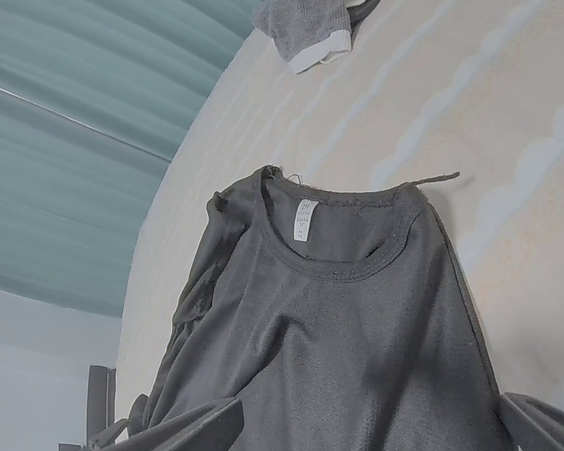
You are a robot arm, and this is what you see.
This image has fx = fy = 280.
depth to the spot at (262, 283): 22.8 cm
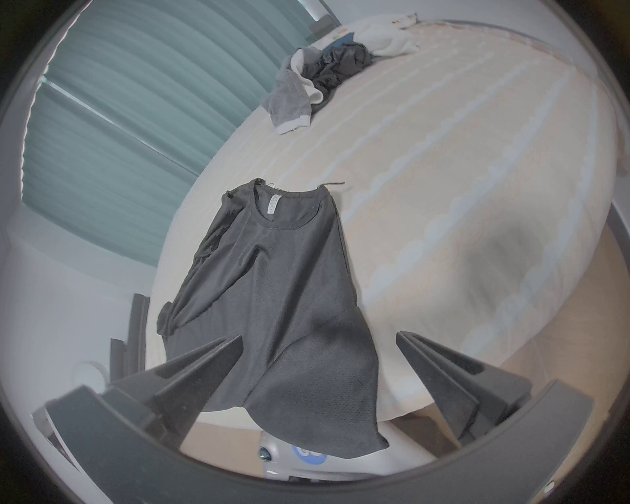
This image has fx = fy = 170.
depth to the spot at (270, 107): 33.2 cm
